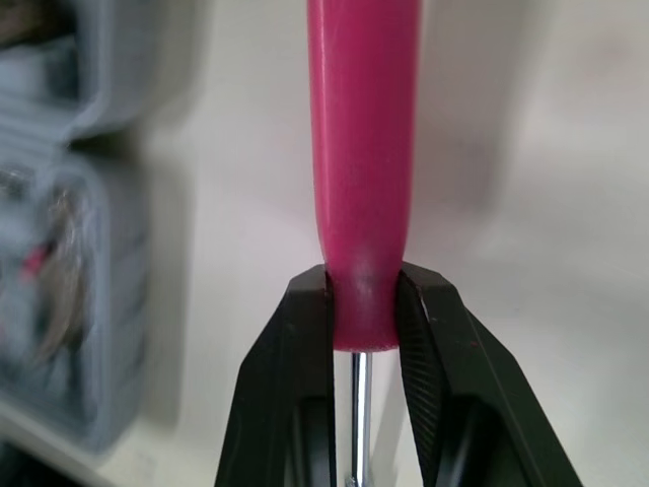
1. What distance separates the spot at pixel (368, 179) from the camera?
8.0 cm
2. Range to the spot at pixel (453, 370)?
6.2 cm
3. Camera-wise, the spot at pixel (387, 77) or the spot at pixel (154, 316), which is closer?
The spot at pixel (387, 77)
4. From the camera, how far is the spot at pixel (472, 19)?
8.7 cm
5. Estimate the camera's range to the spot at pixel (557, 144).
8.9 cm
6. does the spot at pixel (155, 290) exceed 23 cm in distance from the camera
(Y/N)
N
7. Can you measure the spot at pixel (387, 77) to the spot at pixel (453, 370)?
5.3 cm
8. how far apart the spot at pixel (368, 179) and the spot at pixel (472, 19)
4.4 cm
